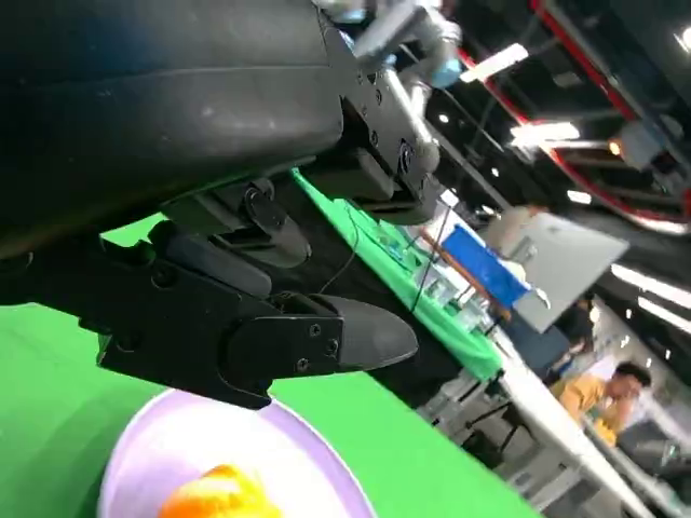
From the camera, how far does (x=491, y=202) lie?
6.13 metres

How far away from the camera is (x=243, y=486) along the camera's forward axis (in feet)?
0.73

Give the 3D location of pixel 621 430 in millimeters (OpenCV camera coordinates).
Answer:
(1506, 952, 2347)

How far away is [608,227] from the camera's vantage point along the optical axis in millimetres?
5833

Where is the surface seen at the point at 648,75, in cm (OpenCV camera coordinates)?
(273.5, -171.9, 387.2)

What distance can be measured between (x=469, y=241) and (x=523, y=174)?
552.2 centimetres

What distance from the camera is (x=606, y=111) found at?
15.650 ft

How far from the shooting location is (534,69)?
5152 millimetres

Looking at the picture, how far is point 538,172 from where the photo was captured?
601.4 cm

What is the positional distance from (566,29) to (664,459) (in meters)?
3.66

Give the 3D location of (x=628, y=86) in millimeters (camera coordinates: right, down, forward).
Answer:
(2613, -1645, 3960)

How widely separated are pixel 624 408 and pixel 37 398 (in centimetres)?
285.6

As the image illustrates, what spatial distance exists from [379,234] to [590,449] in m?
0.87

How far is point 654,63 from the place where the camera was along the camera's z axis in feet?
11.90

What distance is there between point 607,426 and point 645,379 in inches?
14.34

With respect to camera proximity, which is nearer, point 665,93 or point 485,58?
point 665,93

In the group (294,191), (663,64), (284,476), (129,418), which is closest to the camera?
(129,418)

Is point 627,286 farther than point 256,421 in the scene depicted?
Yes

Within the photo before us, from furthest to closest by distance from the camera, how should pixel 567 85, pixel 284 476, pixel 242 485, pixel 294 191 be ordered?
pixel 567 85
pixel 294 191
pixel 284 476
pixel 242 485

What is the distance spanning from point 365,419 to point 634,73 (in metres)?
4.76

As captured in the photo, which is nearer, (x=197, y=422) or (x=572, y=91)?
(x=197, y=422)

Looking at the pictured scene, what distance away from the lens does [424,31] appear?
163.0 cm

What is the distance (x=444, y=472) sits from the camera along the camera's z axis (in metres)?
0.51
